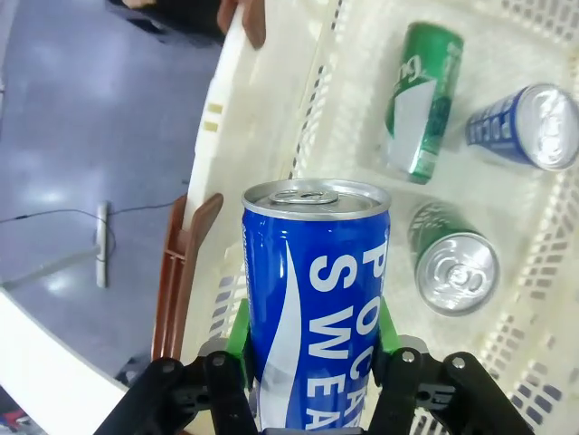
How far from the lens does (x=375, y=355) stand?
0.385ft

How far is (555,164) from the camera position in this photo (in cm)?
13.7

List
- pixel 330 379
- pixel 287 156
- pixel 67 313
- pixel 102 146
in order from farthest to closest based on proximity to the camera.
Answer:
1. pixel 67 313
2. pixel 102 146
3. pixel 287 156
4. pixel 330 379

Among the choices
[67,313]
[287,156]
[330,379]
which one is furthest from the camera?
[67,313]

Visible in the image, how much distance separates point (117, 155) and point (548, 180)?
1.374 meters

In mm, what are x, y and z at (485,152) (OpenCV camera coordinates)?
(181, -65, 260)

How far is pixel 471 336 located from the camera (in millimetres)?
291

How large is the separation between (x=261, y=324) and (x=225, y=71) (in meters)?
0.095

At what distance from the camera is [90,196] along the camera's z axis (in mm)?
1285

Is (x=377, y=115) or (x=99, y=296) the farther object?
(x=99, y=296)

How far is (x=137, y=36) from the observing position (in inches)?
41.48

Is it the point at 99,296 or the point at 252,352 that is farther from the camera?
the point at 99,296

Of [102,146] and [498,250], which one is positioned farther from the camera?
[102,146]

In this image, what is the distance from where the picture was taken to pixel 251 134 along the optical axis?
15.3 centimetres

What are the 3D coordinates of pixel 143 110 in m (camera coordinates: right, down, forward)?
(-0.559, -0.435, 1.130)

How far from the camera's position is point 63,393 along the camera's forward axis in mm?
538

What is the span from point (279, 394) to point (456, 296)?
116mm

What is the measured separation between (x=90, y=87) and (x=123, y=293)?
3.031 ft

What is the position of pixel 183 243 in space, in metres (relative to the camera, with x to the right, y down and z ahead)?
(-0.043, 0.008, 0.128)

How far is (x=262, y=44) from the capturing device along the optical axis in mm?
126

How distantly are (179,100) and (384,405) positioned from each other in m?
1.198

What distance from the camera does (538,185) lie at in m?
0.248

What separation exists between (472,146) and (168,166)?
3.573ft
